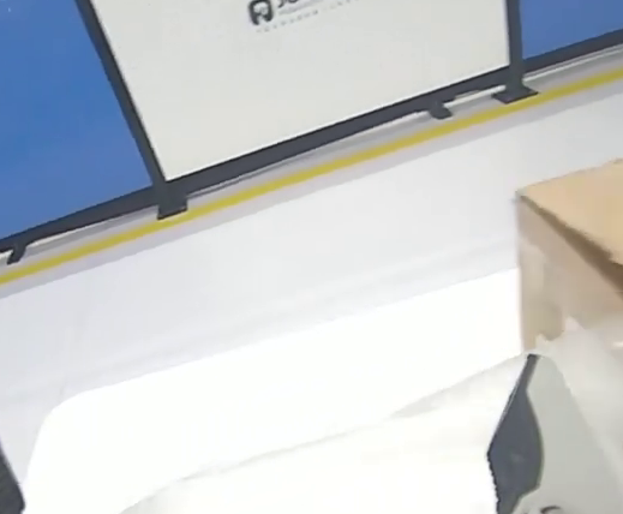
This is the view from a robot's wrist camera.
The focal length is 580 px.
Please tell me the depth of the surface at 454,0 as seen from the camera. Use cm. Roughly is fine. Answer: 234
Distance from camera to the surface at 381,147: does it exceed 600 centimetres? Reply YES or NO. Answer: NO
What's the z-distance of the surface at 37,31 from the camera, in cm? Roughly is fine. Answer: 207
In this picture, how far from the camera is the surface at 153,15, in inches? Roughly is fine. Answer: 85
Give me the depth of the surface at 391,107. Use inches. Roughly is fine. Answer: 98
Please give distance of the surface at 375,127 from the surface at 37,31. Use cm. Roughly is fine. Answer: 137
